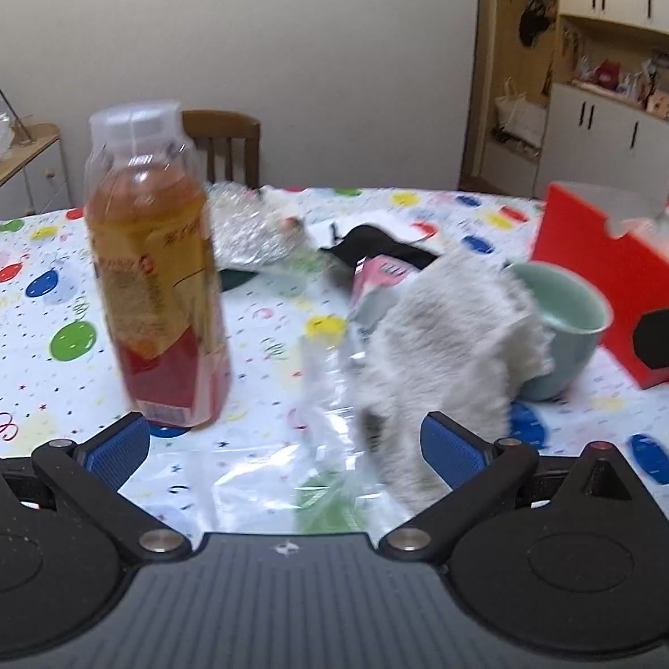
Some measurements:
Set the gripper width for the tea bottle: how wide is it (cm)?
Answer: Roughly 6.2 centimetres
